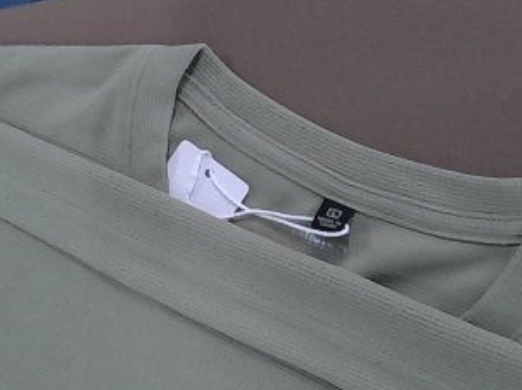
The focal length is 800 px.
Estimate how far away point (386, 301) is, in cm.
32.9
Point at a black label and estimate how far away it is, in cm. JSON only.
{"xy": [331, 216], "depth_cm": 33.7}
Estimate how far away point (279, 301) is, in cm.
34.2
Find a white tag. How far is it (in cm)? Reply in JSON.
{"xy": [189, 183], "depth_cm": 35.7}
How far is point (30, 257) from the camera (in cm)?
37.9
